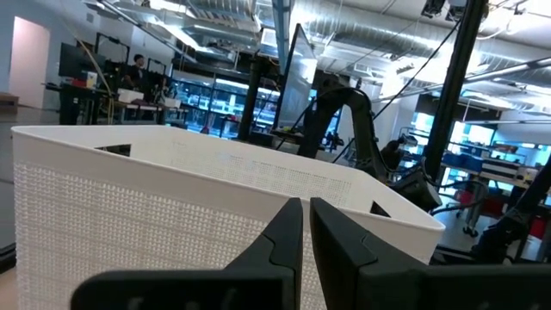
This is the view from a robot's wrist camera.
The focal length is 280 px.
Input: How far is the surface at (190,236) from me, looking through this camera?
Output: 0.219 m.
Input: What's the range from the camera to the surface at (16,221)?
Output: 0.227 m.
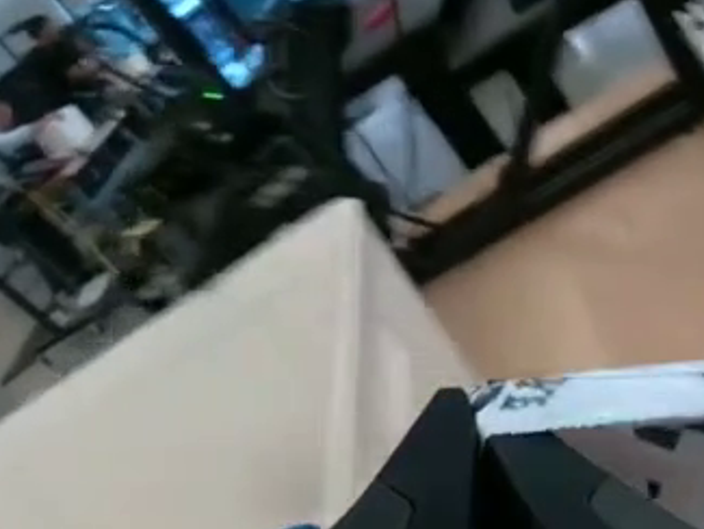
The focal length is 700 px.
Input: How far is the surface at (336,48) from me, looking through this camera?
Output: 0.800 m.
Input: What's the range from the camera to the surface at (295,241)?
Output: 0.455 m.
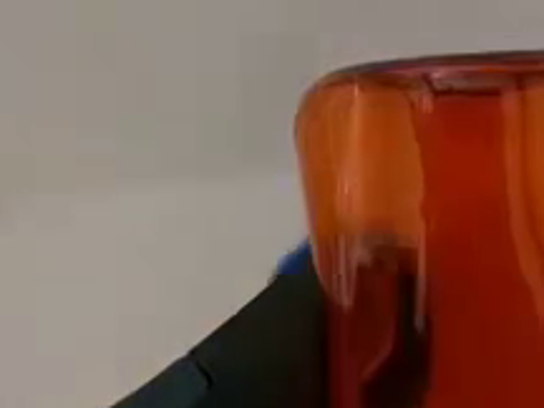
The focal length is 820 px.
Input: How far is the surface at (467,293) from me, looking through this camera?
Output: 0.083 m.
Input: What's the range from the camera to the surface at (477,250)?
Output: 0.082 m.
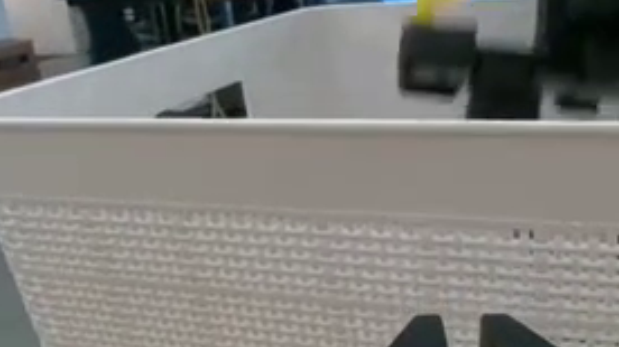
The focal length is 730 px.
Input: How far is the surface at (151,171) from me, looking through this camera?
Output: 0.195 m.
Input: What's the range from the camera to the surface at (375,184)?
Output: 0.168 m.
